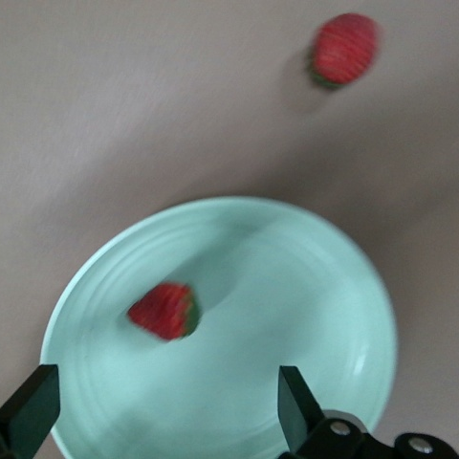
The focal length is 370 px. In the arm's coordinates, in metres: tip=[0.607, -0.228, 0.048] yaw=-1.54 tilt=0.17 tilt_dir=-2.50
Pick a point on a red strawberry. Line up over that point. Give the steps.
Red strawberry: pixel (167, 311)
Spot straight below the gripper: (168, 343)
Error right in the picture: about 0.001 m
Error up in the picture: about 0.017 m
Picture right, in the arm's axes = (cos(yaw), sin(yaw)) = (cos(-1.54), sin(-1.54)) = (0.031, -1.000)
Picture up, in the arm's axes = (-sin(yaw), cos(yaw)) = (1.000, 0.031)
Move = error right * picture right + error up * picture up = 0.001 * (0.031, -1.000) + 0.017 * (1.000, 0.031) = (0.017, 0.000) m
Goal = tip + move = (0.607, -0.228) + (0.017, 0.000) = (0.624, -0.228) m
Length of the move = sqrt(0.017^2 + 0.000^2) = 0.017 m
Lined up to begin with (within 0.02 m)? 0.017 < 0.02, so yes
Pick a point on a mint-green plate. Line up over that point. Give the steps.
Mint-green plate: pixel (289, 292)
Spot straight below the gripper: (168, 343)
Error right in the picture: about 0.072 m
Error up in the picture: about 0.014 m
Picture right, in the arm's axes = (cos(yaw), sin(yaw)) = (cos(-1.54), sin(-1.54)) = (0.031, -1.000)
Picture up, in the arm's axes = (-sin(yaw), cos(yaw)) = (1.000, 0.031)
Move = error right * picture right + error up * picture up = 0.072 * (0.031, -1.000) + 0.014 * (1.000, 0.031) = (0.016, -0.072) m
Goal = tip + move = (0.607, -0.228) + (0.016, -0.072) = (0.623, -0.300) m
Length of the move = sqrt(0.016^2 + (-0.072)^2) = 0.074 m
Lined up to begin with (within 0.02 m)? 0.074 >= 0.02, so no
